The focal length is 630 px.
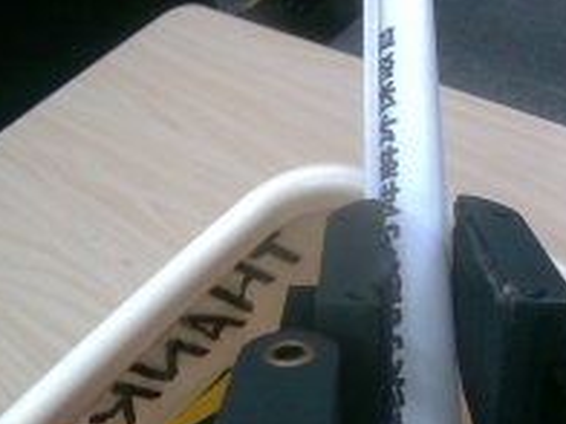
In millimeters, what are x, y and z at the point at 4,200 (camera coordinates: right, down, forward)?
(-177, -8, 428)

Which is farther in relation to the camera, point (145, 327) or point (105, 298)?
point (105, 298)

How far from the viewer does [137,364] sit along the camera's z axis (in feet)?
0.50

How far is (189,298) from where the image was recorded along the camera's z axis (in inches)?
6.12

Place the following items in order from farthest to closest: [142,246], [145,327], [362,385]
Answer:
[142,246], [145,327], [362,385]

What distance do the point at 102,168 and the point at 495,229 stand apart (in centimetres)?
36.9

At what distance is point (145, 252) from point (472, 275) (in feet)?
0.99

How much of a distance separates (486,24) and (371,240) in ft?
4.83

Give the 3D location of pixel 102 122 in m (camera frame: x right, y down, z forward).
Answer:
(-0.124, -0.063, 0.457)

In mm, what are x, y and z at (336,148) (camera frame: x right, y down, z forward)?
(33, -39, 381)

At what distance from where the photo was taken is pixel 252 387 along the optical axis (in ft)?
0.21

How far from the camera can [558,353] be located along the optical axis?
72mm

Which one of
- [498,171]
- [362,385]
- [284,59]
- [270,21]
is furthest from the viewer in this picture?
[270,21]

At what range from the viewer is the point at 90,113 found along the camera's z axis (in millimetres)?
467

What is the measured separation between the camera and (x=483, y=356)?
0.08 metres

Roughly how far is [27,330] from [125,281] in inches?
2.20

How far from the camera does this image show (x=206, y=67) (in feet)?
1.54

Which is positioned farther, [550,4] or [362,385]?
[550,4]

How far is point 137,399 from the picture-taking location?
0.519ft

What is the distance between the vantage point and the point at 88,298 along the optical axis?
35.6 cm

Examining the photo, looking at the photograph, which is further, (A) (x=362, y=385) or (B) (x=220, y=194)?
(B) (x=220, y=194)

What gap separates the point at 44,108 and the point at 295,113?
198 mm

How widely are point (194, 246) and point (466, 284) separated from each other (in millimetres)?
83
